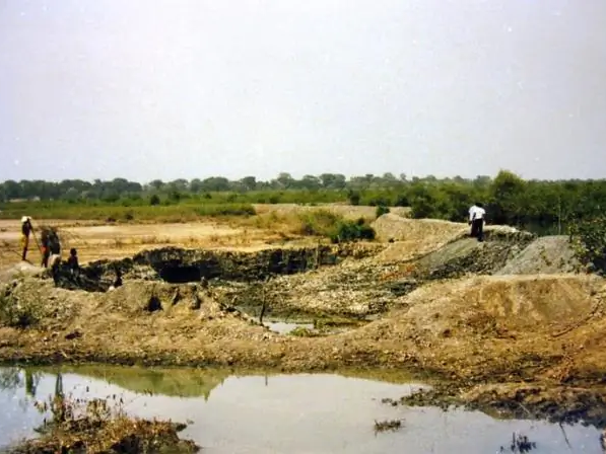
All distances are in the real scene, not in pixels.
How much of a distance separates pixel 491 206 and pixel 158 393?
3227 centimetres

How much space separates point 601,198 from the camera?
42.7 metres

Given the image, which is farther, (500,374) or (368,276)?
(368,276)

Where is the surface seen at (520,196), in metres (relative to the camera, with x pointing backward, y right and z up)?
(-44.21, 12.01, 1.71)

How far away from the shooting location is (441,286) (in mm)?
20565

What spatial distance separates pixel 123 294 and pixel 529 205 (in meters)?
29.6

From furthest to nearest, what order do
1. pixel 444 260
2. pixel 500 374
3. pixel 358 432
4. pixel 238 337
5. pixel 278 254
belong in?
pixel 278 254 > pixel 444 260 > pixel 238 337 > pixel 500 374 > pixel 358 432

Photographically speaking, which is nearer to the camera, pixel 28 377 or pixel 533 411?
pixel 533 411

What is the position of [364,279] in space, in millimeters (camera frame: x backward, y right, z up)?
(-25328, 1958, -1654)

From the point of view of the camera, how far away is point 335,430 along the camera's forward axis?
1192 centimetres

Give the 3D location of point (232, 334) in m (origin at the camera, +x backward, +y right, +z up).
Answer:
(-16.78, -1.46, -2.26)

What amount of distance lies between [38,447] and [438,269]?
15700 millimetres

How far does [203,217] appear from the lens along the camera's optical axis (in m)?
55.8

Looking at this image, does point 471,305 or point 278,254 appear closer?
point 471,305

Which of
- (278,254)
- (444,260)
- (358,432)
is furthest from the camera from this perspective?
(278,254)

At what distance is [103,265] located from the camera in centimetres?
2540

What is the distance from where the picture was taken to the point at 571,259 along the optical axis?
19992 millimetres

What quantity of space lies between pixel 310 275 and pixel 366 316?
20.8ft

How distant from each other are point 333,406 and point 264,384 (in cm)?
190

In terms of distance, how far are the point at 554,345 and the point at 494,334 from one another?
4.22ft

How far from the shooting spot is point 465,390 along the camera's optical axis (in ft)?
43.7

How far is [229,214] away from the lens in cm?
5604

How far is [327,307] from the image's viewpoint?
2203 cm
